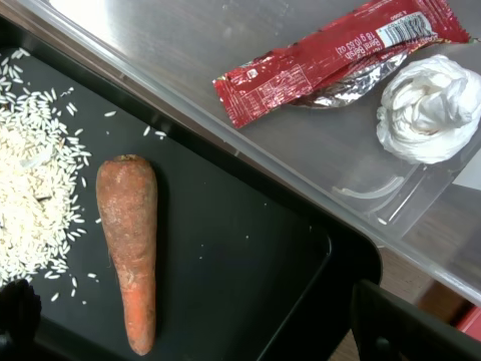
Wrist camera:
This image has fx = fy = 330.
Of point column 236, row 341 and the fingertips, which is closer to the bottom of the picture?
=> Point column 236, row 341
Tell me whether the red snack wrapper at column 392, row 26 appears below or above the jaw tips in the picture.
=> Above
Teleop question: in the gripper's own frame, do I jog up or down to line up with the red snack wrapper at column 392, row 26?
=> up
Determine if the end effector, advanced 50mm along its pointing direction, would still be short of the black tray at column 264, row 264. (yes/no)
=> Yes
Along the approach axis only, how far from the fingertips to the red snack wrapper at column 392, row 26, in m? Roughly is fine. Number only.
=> 0.12
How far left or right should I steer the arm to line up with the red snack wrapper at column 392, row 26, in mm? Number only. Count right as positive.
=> 106
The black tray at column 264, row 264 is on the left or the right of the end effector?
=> right
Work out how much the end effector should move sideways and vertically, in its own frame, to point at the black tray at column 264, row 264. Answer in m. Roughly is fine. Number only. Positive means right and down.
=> [0.05, 0.07]
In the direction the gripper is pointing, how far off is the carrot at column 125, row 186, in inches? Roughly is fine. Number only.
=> 3
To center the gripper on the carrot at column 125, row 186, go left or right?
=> left
